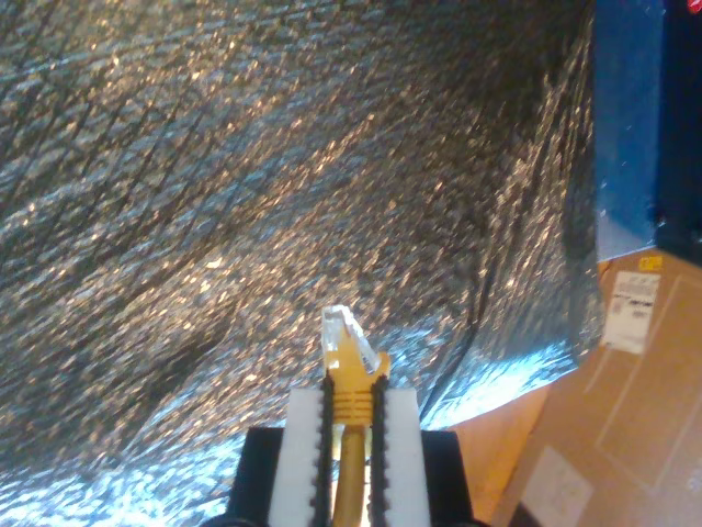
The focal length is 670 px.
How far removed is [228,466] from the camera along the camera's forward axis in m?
0.32

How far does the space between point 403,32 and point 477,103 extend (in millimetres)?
52

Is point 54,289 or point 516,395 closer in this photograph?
point 54,289

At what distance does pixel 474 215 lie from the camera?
1.090 ft

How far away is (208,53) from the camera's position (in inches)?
10.20

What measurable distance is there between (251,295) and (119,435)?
0.274ft

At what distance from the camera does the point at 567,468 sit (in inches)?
80.01

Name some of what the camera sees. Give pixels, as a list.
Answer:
- clear plug [342, 331]
- cable [351, 440]

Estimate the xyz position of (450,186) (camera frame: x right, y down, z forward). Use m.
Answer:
(0.044, -0.036, 0.323)

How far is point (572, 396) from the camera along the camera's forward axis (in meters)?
2.03

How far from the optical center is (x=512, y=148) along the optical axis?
0.33 m

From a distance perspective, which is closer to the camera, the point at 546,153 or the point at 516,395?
the point at 546,153

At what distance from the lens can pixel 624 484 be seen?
182.4 cm

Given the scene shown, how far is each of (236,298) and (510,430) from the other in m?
2.04

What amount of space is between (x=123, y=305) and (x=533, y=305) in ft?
0.69

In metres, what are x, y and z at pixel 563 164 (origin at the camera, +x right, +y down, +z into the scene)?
(0.105, -0.050, 0.346)

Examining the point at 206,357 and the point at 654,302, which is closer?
the point at 206,357

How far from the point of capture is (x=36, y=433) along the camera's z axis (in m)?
0.28
